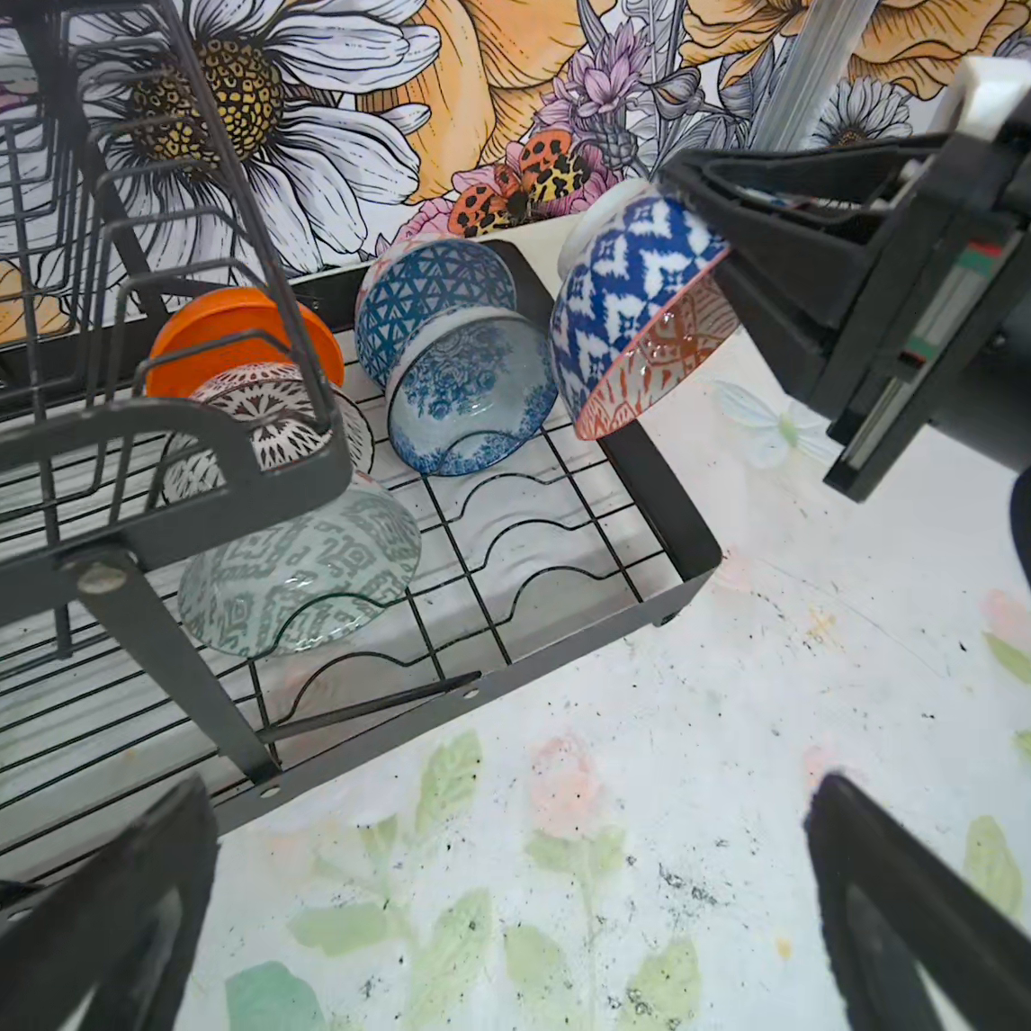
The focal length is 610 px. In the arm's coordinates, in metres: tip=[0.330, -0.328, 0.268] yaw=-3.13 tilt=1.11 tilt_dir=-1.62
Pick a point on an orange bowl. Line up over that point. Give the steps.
Orange bowl: pixel (228, 313)
Going straight down, the gripper lands at: (453, 914)
Offset right in the image ≈ -0.144 m
Offset up in the image ≈ 0.259 m
Image right, in the arm's axes = (cos(yaw), sin(yaw)) = (cos(-3.13), sin(-3.13)) = (-1.000, -0.012)
Image up, in the arm's axes = (-sin(yaw), cos(yaw)) = (0.012, -1.000)
Move = offset right · image right + offset up · image up = -0.144 · (-1.000, -0.012) + 0.259 · (0.012, -1.000) = (0.147, -0.257) m
New position = tip + move = (0.330, -0.328) + (0.147, -0.257) = (0.477, -0.585) m
Length of the move = √(0.147² + (-0.257)²) = 0.296 m
Lined up before the move (within 0.02 m)? 0.296 ≥ 0.02, so no
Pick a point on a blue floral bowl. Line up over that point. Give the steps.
Blue floral bowl: pixel (443, 275)
Going straight down, the gripper lands at: (453, 914)
Offset right in the image ≈ -0.025 m
Offset up in the image ≈ 0.304 m
Image right, in the arm's axes = (cos(yaw), sin(yaw)) = (cos(-3.13), sin(-3.13)) = (-1.000, -0.012)
Image up, in the arm's axes = (-sin(yaw), cos(yaw)) = (0.012, -1.000)
Move = offset right · image right + offset up · image up = -0.025 · (-1.000, -0.012) + 0.304 · (0.012, -1.000) = (0.029, -0.304) m
New position = tip + move = (0.330, -0.328) + (0.029, -0.304) = (0.359, -0.632) m
Length of the move = √(0.029² + (-0.304)²) = 0.305 m
Lined up before the move (within 0.02 m)? 0.305 ≥ 0.02, so no
